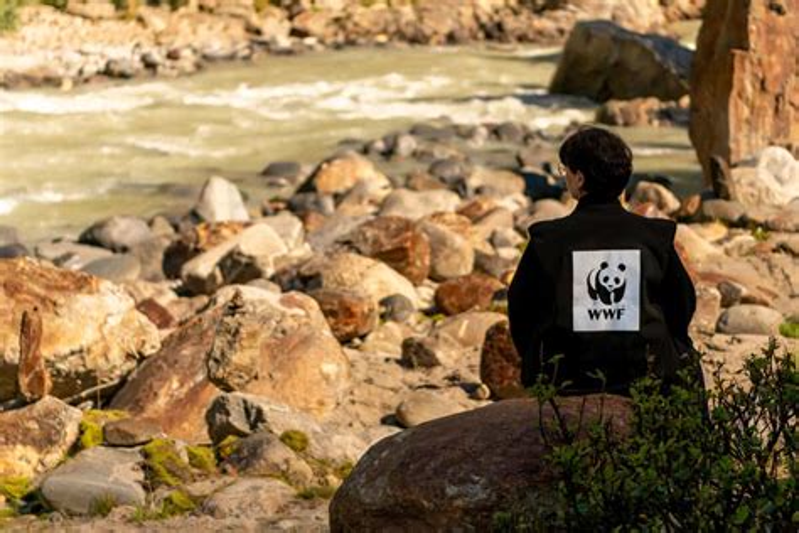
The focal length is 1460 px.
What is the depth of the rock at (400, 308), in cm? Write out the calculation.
Endpoints: (380, 308), (416, 308)
Actual span ≈ 30.5 cm
Span in pixels = 416 - 380 = 36 px
Distance = focal length * actual span / span in pixels = 1460 * 30.5 / 36 = 1236.9 cm
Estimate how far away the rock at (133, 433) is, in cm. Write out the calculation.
Endpoints: (103, 439), (161, 427)
Actual span ≈ 32.6 cm
Span in pixels = sqrt((161 - 103)^2 + (439 - 427)^2) = 59 px
Distance = focal length * actual span / span in pixels = 1460 * 32.6 / 59 = 806.7 cm
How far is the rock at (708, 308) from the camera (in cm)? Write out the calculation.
Endpoints: (710, 286), (703, 333)
Actual span ≈ 37.1 cm
Span in pixels = sqrt((710 - 703)^2 + (333 - 286)^2) = 48 px
Distance = focal length * actual span / span in pixels = 1460 * 37.1 / 48 = 1128.5 cm
